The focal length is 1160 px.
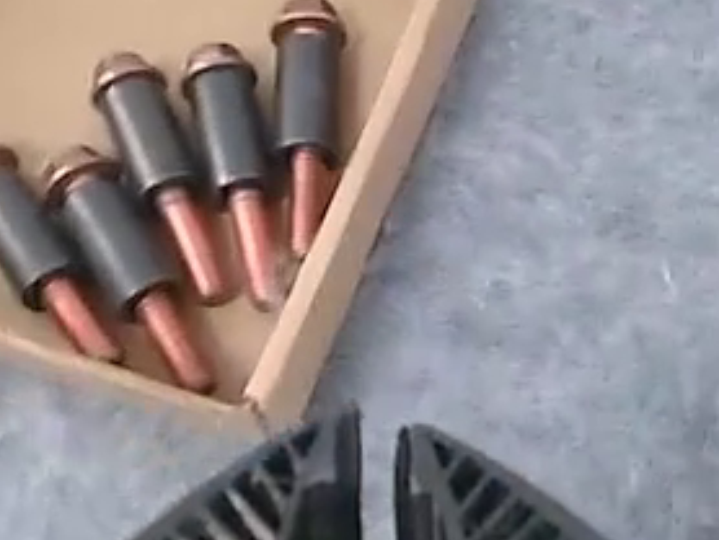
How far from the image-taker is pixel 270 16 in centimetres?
34.0

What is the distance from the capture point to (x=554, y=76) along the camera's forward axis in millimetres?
320

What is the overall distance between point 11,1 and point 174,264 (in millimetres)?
110

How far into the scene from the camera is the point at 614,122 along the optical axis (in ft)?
1.02

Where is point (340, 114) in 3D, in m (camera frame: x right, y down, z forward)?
(-0.005, -0.043, 0.321)

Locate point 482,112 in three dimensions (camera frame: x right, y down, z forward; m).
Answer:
(0.034, -0.043, 0.317)

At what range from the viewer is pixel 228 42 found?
337 mm

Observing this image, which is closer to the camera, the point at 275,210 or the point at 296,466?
the point at 296,466

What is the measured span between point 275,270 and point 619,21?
12.2cm

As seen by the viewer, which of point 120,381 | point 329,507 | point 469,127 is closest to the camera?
point 329,507

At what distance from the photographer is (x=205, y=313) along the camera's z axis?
0.30m

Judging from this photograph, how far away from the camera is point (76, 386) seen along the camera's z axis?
0.29 metres

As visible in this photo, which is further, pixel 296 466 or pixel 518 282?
pixel 518 282

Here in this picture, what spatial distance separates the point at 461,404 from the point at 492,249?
4.3 centimetres

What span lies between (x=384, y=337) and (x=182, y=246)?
0.06 meters

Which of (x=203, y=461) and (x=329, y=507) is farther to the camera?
(x=203, y=461)

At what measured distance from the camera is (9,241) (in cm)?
29.4

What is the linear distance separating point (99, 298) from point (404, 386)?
0.08 m

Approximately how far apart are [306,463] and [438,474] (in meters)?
0.01

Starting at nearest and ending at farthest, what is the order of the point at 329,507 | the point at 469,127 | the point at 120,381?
the point at 329,507 → the point at 120,381 → the point at 469,127

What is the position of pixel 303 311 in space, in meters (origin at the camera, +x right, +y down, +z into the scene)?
(-0.012, 0.009, 0.257)

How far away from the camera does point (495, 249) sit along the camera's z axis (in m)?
0.30

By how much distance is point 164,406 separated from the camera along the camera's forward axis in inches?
10.70
